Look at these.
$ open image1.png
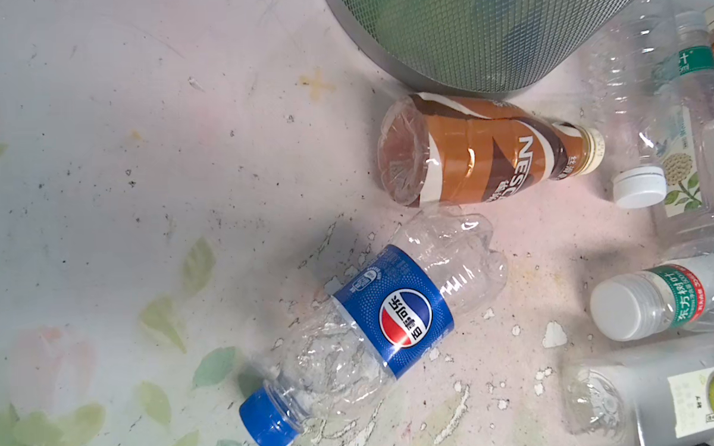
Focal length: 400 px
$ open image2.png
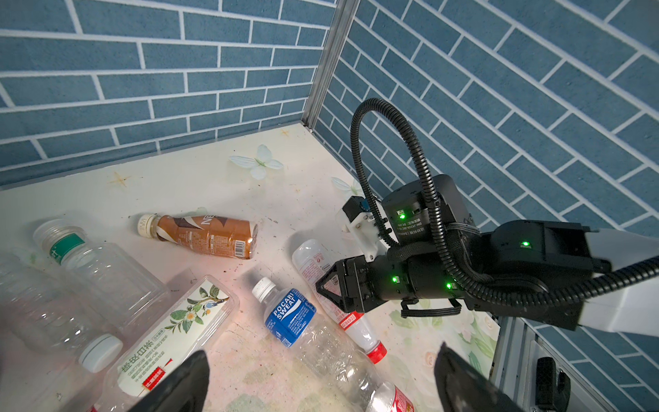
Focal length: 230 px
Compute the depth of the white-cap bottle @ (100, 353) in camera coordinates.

24.0 cm

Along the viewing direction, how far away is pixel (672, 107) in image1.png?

30.4 cm

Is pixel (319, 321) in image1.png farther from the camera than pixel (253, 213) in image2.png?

no

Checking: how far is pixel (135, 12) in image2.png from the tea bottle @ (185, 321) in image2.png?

38.6 cm

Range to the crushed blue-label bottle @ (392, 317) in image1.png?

19.3 cm

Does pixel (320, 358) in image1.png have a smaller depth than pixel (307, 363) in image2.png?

yes

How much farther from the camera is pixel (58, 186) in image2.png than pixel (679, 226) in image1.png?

5.8 cm

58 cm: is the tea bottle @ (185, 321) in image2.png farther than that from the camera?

no

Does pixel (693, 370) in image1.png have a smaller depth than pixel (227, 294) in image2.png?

yes

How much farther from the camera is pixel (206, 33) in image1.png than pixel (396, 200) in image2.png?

3.9 cm

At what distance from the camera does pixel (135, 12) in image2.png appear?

31.2 cm

